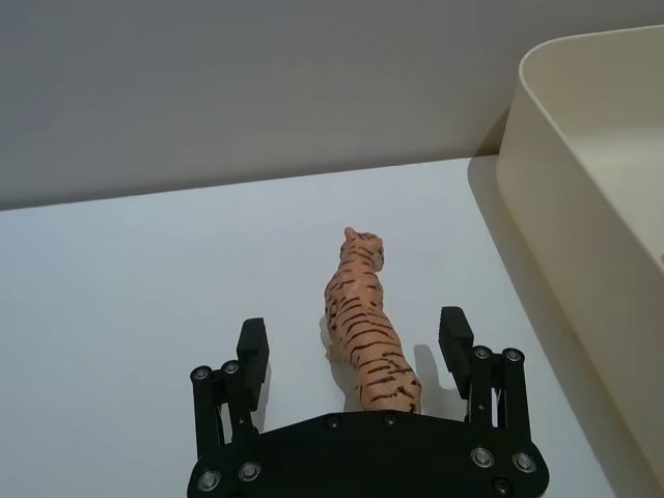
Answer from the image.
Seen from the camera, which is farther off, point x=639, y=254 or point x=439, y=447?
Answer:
Point x=639, y=254 is the more distant one.
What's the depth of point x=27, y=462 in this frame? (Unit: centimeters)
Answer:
It's roughly 16.9 cm from the lens.
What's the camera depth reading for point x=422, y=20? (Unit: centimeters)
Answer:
I'd say 20.7 cm.
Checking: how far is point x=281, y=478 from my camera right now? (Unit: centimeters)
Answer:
Somewhere near 10.7 cm.
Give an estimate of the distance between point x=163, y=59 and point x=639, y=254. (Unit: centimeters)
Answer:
Just about 22.7 cm.
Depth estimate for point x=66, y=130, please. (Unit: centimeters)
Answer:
22.4 cm or so.
